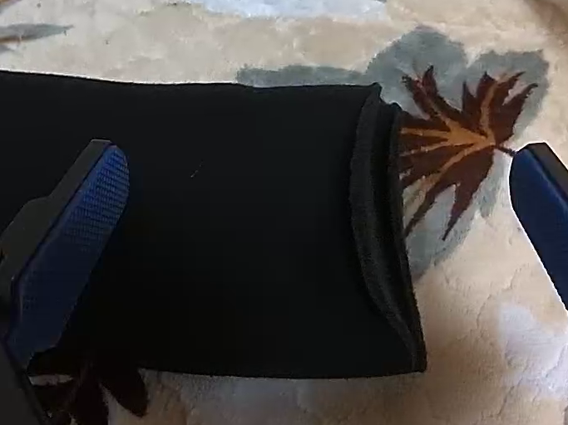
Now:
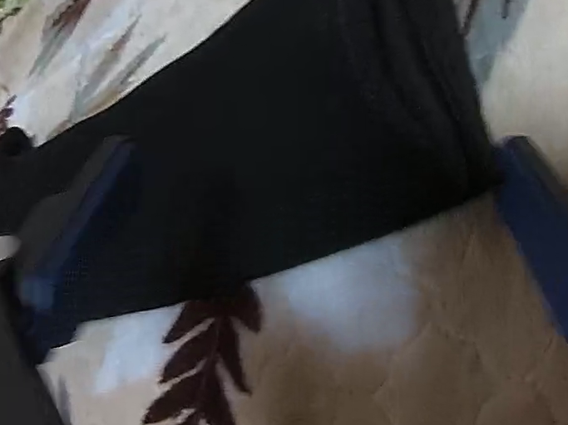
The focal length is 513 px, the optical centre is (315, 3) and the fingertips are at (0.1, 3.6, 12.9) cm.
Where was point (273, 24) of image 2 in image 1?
[268, 137]
